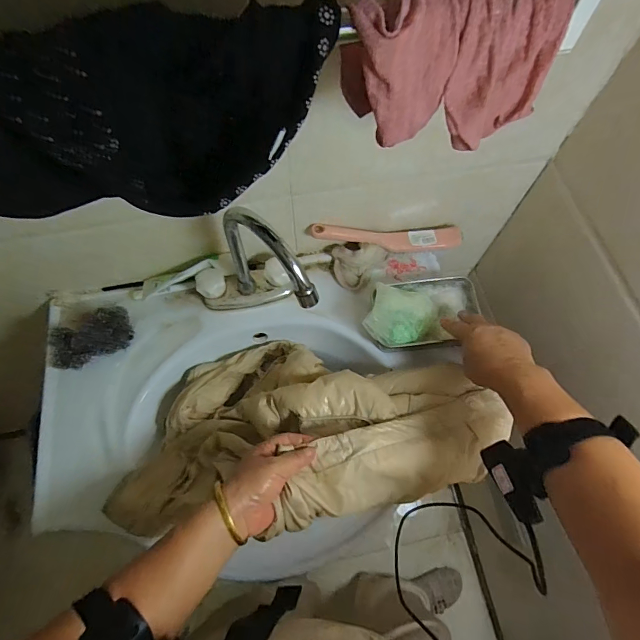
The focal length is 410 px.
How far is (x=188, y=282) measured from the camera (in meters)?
0.640

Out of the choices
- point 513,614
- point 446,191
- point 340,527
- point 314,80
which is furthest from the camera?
point 513,614

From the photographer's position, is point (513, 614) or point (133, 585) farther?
point (513, 614)

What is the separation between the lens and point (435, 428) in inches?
19.23

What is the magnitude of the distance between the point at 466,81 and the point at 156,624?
1.501ft

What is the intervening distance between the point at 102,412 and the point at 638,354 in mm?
676

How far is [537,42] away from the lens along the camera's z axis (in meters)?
0.265

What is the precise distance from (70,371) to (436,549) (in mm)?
1079

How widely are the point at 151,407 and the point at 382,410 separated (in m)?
0.325

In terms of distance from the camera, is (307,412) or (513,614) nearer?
(307,412)

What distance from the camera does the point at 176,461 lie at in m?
0.509

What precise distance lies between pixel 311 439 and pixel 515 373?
22.5 centimetres

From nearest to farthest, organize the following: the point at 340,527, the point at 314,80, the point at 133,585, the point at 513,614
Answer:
the point at 314,80 → the point at 133,585 → the point at 340,527 → the point at 513,614

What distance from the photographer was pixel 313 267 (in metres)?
0.657

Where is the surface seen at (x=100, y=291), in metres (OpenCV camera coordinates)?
(-0.339, -0.045, 0.634)

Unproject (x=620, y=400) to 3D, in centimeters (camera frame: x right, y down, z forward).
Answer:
(37.3, 10.0, 51.0)

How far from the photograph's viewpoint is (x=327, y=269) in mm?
655

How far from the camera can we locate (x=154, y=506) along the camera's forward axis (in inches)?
18.42

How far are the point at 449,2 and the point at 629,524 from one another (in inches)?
13.79

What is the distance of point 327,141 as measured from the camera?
47.6cm

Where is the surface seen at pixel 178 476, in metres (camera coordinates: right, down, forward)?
(-0.174, 0.191, 0.503)

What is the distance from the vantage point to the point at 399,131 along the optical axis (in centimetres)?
30.3

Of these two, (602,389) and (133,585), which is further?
(602,389)
